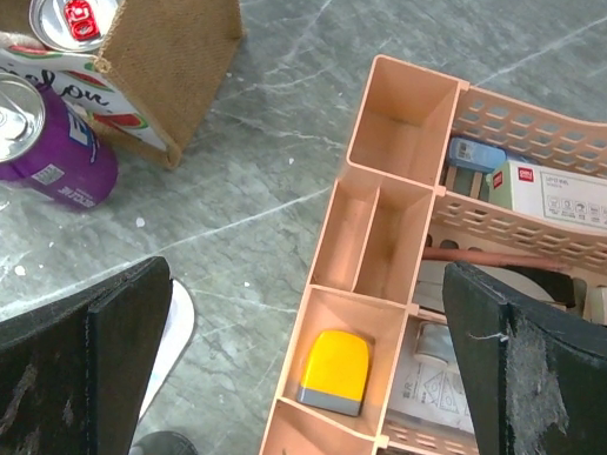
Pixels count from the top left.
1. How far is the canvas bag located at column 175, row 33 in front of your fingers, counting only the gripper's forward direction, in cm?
It's 19.7 centimetres.
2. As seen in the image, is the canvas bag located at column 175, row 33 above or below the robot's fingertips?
In the image, the canvas bag located at column 175, row 33 is above the robot's fingertips.
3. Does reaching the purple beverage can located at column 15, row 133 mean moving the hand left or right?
I'm going with left.
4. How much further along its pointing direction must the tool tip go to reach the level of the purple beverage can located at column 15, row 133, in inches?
4.5 inches.
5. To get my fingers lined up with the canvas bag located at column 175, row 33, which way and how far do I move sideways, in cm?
My estimate is 9.4 centimetres left.
